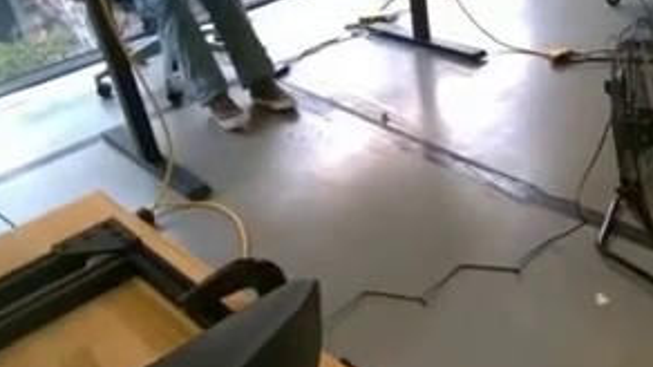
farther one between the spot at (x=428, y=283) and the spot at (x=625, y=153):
the spot at (x=428, y=283)
